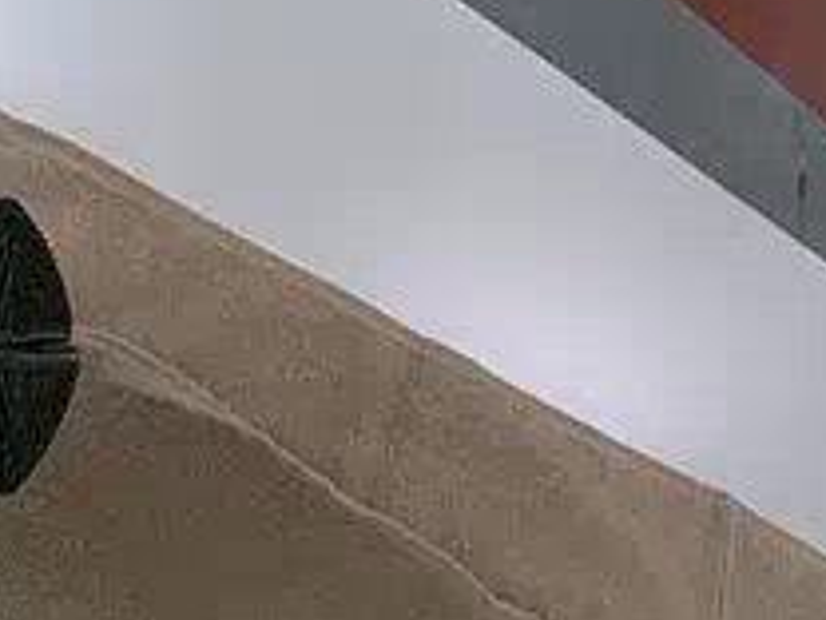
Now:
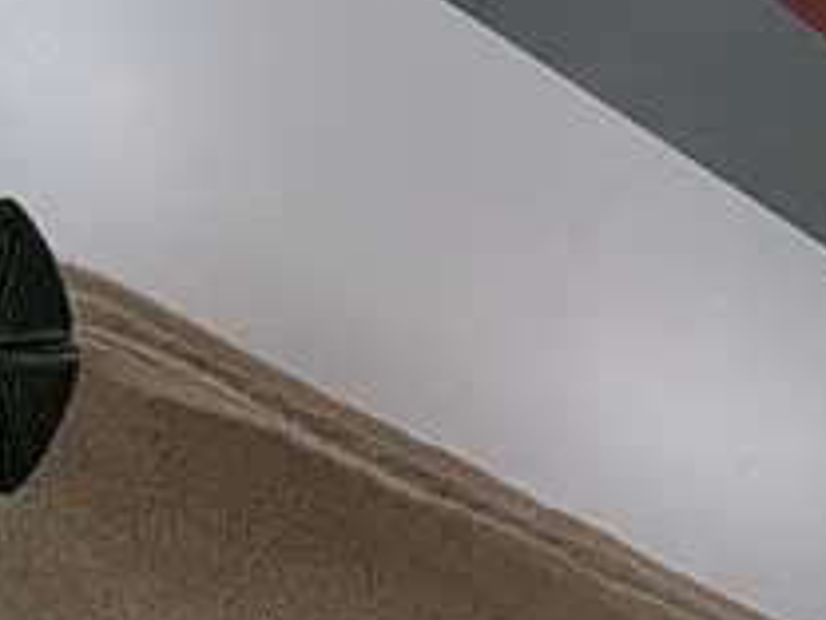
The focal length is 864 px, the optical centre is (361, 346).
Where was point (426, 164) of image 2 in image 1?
[278, 13]
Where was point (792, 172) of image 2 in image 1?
[633, 111]
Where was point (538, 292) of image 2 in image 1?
[372, 121]
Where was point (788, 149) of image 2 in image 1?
[630, 89]
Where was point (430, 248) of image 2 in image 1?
[282, 79]
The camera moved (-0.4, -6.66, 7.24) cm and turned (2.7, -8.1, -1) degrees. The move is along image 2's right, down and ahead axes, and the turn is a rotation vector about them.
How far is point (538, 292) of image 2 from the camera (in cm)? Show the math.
Match in image 1: (372, 121)
Lens distortion: small
Without the rotation = (372, 121) rotated by (-2.7, 8.1, 1) degrees = (498, 163)
Parallax in y = 163 - 292 = -129 px
Pixels from centre = 163 - 346 = -183 px
Depth = (focal length * move down - pixels from centre * move ahead) / parallax = (864 * (-6.66) - (-183) * 7.24) / (-129) = (-5754.24 - (-1324.92)) / (-129) = -4429.32 / (-129) = 34.3 cm
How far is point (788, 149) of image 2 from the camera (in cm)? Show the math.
Match in image 1: (630, 89)
Lens distortion: small
Without the rotation = (630, 89) rotated by (-2.7, 8.1, 1) degrees = (771, 126)
Parallax in y = 126 - 149 = -23 px
Pixels from centre = 126 - 346 = -220 px
Depth = (focal length * move down - pixels from centre * move ahead) / parallax = (864 * (-6.66) - (-220) * 7.24) / (-23) = (-5754.24 - (-1592.8)) / (-23) = -4161.44 / (-23) = 180.9 cm
